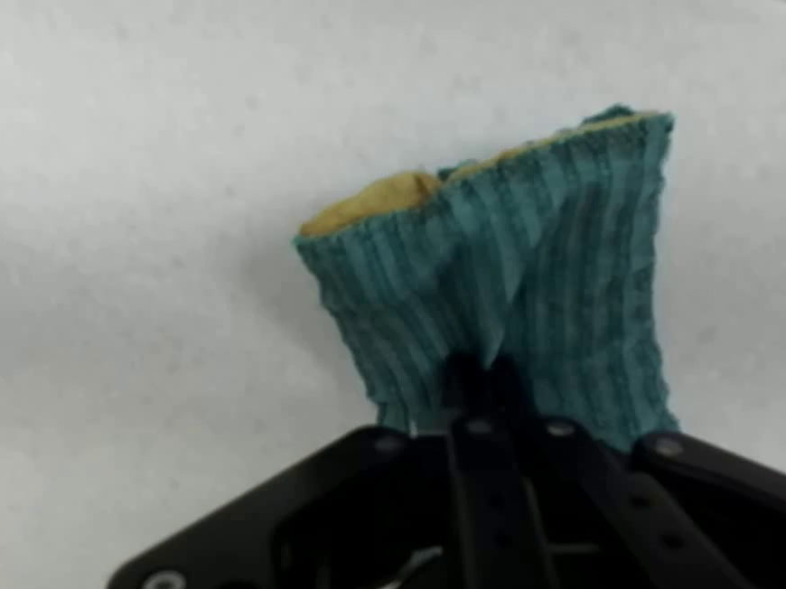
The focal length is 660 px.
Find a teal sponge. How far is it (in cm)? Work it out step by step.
Location: (582, 280)
Edges: (316, 282), (653, 277)
Span in pixels = √((653 − 316)² + (282 − 277)²) = 337 px
Physical span ≈ 7.7 cm
Distance = focal length × physical span / span in pixels = 660 × 7.7 / 337 = 15.1 cm
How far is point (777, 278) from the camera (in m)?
0.16
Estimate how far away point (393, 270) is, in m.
0.15
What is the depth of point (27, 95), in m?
0.17
